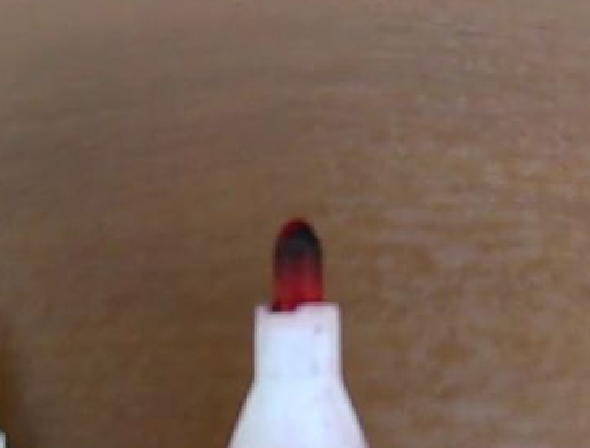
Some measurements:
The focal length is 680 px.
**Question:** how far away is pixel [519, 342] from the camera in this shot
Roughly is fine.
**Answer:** Somewhere near 5 inches.

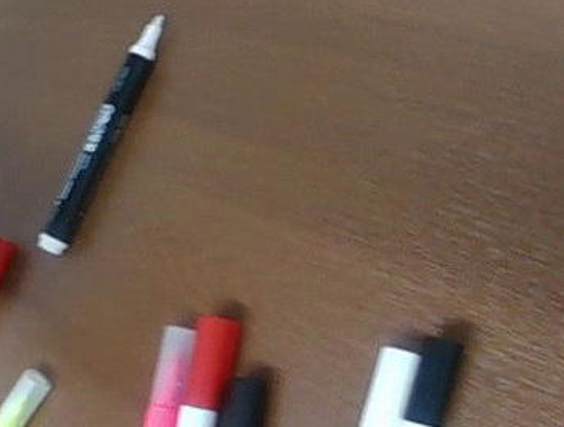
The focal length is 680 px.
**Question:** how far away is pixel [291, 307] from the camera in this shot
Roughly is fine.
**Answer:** Somewhere near 11 inches.

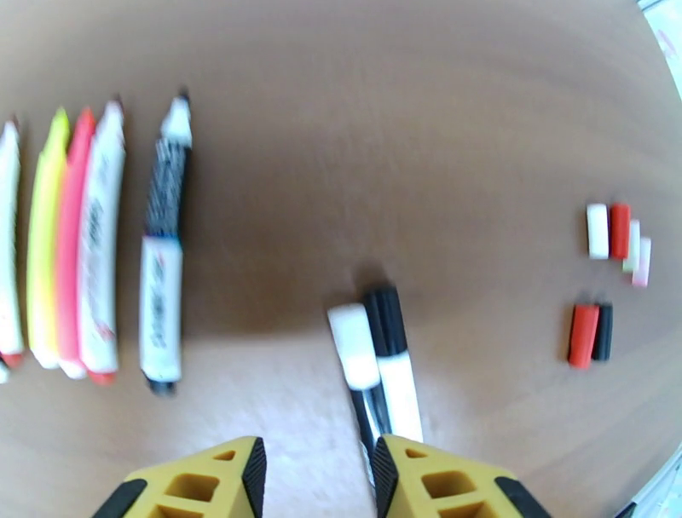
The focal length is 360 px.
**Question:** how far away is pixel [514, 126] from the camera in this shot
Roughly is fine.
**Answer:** Somewhere near 7 inches.

